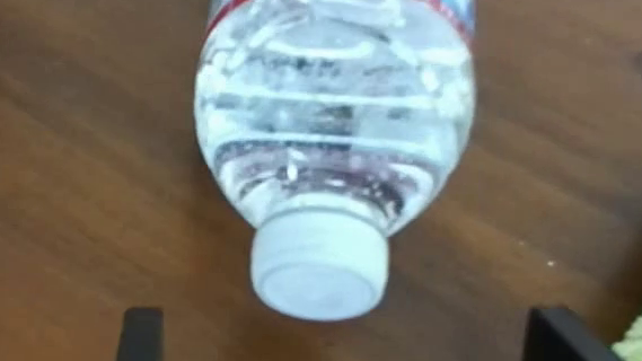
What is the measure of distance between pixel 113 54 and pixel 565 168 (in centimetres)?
13.3

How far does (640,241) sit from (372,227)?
0.10 meters

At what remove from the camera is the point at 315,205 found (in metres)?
0.16

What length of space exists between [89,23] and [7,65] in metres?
0.03

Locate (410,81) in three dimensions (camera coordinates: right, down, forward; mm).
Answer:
(17, -19, 170)

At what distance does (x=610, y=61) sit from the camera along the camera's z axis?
0.907ft

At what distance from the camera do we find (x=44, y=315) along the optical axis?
0.19 metres

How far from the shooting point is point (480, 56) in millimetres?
266

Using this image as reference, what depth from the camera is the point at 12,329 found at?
0.18 m

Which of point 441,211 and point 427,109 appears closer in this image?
point 427,109

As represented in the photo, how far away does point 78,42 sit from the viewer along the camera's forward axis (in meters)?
0.24

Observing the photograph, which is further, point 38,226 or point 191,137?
point 191,137

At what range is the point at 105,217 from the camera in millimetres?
207

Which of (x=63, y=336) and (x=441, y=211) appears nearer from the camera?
(x=63, y=336)

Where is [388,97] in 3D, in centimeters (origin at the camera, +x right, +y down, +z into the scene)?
(1.3, -1.6, 16.9)

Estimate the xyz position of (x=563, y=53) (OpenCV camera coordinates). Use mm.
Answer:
(73, -38, 274)

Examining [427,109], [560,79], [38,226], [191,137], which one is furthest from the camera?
[560,79]

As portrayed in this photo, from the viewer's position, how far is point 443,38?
0.572ft

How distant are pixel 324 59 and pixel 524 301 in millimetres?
90

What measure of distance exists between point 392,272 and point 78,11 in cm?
12.1

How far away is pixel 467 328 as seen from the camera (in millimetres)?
211

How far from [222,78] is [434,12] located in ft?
0.15

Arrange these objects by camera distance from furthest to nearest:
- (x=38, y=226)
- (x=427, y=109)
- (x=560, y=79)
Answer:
1. (x=560, y=79)
2. (x=38, y=226)
3. (x=427, y=109)
